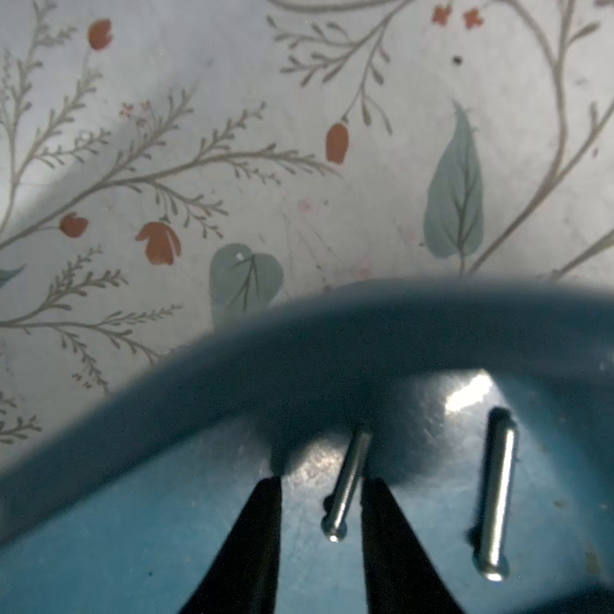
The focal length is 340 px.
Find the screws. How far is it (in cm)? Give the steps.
Position in the image: (348, 479)
Edges: (329, 539), (361, 427)
Apparent span = √((361 − 329)² + (539 − 427)²) = 116 px
Actual span ≈ 3.6 cm
Depth = focal length × actual span / apparent span = 340 × 3.6 / 116 = 10.6 cm
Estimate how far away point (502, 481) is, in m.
0.10
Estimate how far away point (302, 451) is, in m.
0.10
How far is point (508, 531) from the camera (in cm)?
10.2
